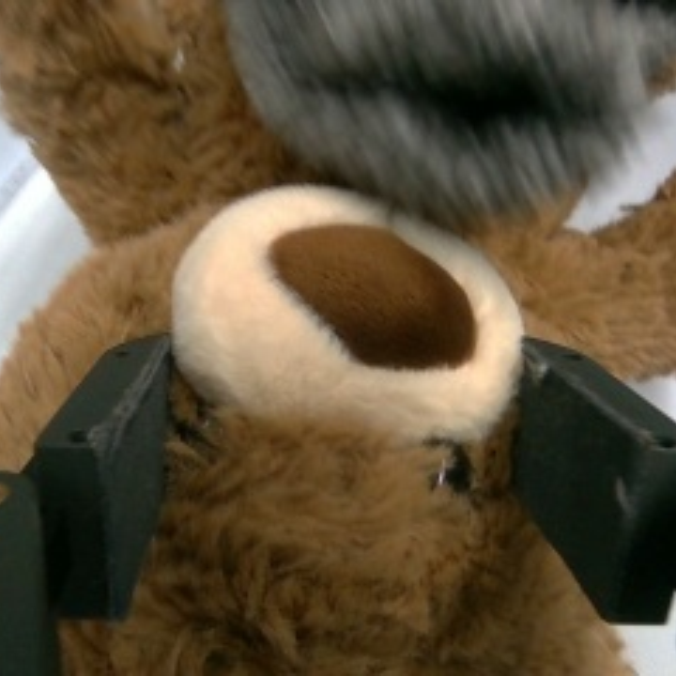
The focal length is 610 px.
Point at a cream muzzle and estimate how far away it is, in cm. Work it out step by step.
Pixel: (345, 311)
Opposite edges: (176, 281), (518, 339)
Apparent size = √((518 − 176)² + (339 − 281)²) = 347 px
True size ≈ 5.5 cm
Distance from the camera = focal length × true size ÷ apparent size = 610 × 5.5 ÷ 347 = 9.7 cm
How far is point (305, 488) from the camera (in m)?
0.088
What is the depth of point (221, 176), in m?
0.147
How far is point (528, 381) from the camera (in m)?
0.094
